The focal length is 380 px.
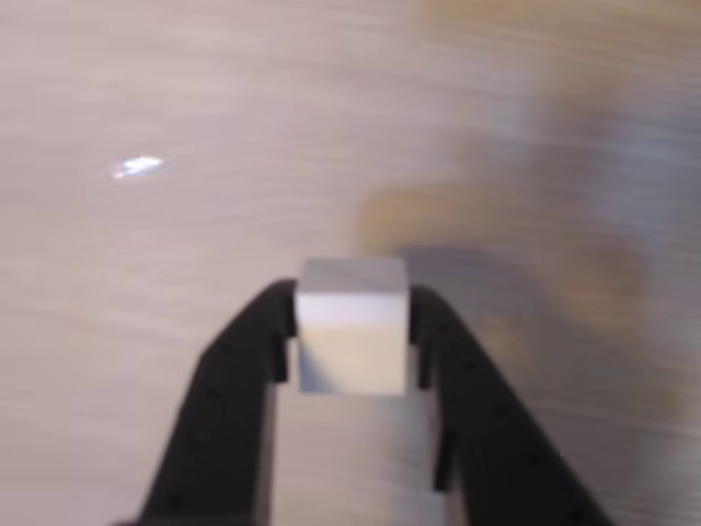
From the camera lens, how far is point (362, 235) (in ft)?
0.558

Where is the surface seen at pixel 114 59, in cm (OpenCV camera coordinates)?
(-10.6, -9.5, 17.2)

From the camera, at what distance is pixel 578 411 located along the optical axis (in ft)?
0.556

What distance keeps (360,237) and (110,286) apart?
0.395 feet

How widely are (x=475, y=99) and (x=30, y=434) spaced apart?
26.6cm

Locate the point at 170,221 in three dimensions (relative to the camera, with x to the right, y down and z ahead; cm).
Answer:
(-8.2, -2.1, 17.6)

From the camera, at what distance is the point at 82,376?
18.5 cm

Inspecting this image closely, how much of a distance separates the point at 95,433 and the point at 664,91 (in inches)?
11.81

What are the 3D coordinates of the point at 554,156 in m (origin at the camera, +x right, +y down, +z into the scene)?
(0.087, -0.047, 0.161)

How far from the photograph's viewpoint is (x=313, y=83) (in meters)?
0.165

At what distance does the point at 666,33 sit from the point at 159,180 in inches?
8.88

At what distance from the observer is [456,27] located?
0.517ft

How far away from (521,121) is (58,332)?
0.233 metres

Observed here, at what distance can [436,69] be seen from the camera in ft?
0.525

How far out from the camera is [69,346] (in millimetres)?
184

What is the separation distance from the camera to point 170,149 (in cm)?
17.3

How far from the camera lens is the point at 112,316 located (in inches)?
7.14

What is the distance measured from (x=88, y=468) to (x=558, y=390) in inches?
9.01
